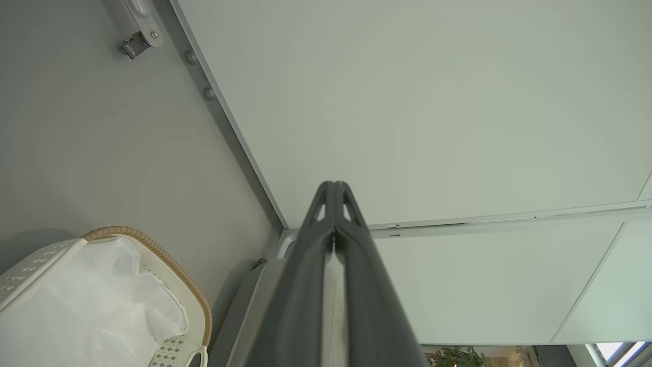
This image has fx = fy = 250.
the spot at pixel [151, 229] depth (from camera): 54 cm.
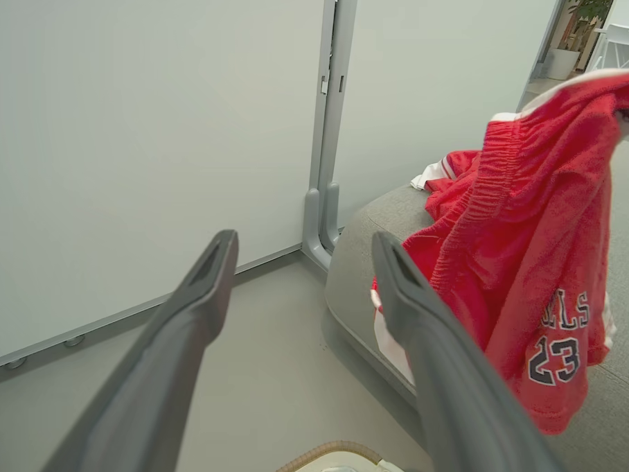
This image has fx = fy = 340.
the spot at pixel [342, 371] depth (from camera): 70 cm.
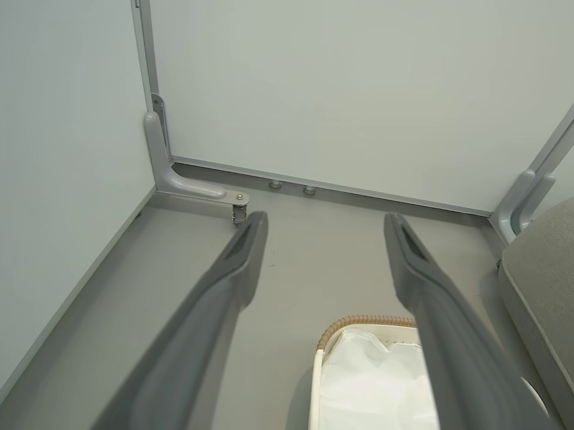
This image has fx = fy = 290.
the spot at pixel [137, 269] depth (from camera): 64 cm.
